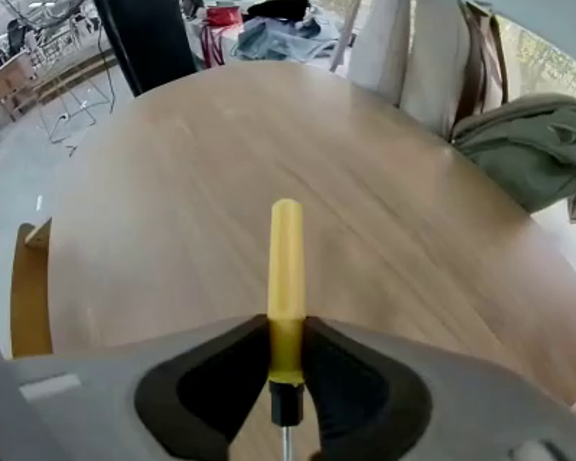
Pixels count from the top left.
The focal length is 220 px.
The depth at the point at 132,126 is 28.0 centimeters.
The camera sees the point at 443,143 at a depth of 24.2 centimeters.
Comparing how far the point at 387,166 and the point at 342,77 are from the camera, the farther is the point at 342,77.
The camera sees the slim screwdriver at 285,263 at a depth of 11.9 centimeters.
